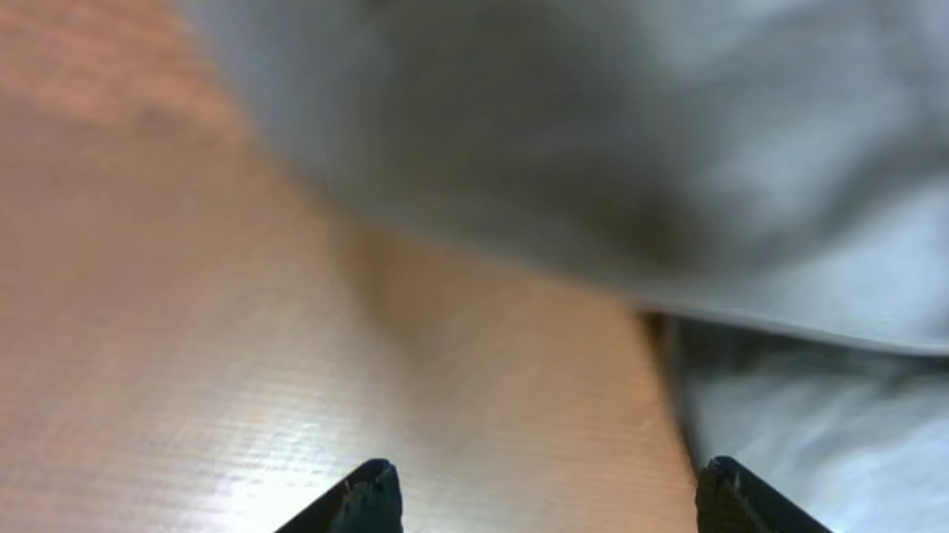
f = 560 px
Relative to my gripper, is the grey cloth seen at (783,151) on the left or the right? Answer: right
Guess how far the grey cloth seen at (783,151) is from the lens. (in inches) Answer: 9.9 inches
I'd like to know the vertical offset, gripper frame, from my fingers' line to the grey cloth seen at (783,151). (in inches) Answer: up 0.7 inches
